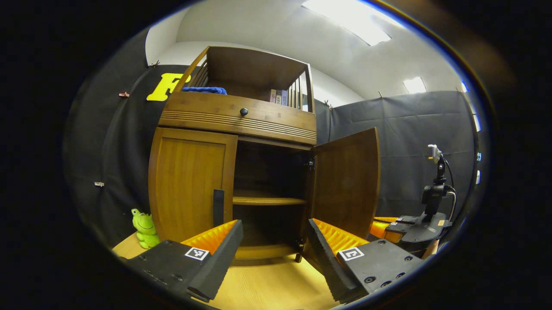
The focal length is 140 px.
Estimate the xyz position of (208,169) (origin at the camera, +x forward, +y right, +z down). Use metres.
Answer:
(0.362, -0.191, 0.043)

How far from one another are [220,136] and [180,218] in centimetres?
32.0

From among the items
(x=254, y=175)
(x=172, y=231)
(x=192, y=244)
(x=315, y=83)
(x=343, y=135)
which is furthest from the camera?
(x=315, y=83)

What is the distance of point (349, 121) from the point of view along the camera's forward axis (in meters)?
1.16

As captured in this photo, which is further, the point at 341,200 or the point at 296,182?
the point at 296,182

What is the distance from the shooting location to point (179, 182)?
1.069 ft

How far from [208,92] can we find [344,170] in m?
0.56

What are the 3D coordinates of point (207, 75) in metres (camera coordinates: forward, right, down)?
(0.684, -0.447, -0.609)

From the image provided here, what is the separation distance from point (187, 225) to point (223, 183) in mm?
206

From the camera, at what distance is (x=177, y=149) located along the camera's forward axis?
333 millimetres

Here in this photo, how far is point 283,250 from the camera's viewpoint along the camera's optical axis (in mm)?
478

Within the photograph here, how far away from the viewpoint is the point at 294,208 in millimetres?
571

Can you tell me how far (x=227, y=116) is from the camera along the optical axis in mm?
404

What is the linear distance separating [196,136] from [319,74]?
7.505ft

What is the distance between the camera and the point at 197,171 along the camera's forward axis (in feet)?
1.15

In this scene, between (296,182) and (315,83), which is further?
(315,83)

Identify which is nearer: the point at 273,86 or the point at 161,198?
the point at 161,198

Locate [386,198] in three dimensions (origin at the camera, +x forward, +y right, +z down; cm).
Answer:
(73.6, 83.5, 35.5)

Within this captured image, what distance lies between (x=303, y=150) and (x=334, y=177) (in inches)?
6.74

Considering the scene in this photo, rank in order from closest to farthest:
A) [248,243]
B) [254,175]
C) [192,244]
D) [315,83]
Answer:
[192,244] → [248,243] → [254,175] → [315,83]

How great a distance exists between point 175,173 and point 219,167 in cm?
14.0

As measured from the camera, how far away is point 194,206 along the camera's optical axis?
33.3 cm

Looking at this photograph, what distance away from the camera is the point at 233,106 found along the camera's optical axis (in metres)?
0.42
